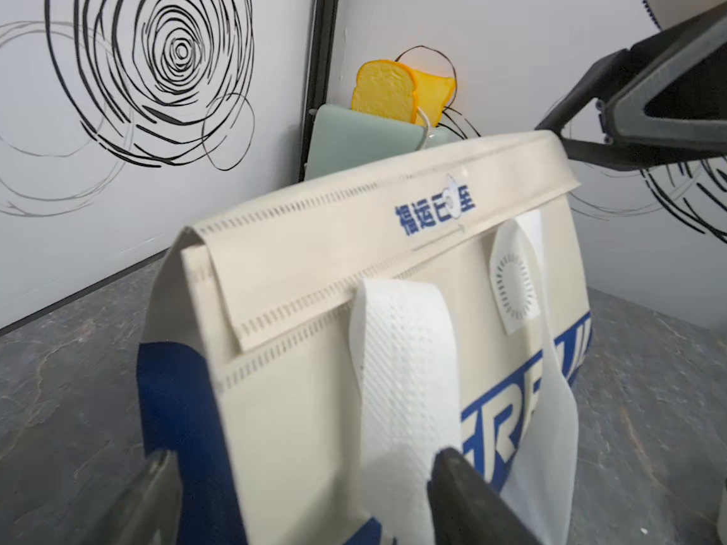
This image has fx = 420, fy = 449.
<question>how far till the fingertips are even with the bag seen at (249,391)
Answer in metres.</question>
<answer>0.007</answer>
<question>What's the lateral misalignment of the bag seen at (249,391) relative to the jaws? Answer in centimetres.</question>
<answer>left by 1.2</answer>
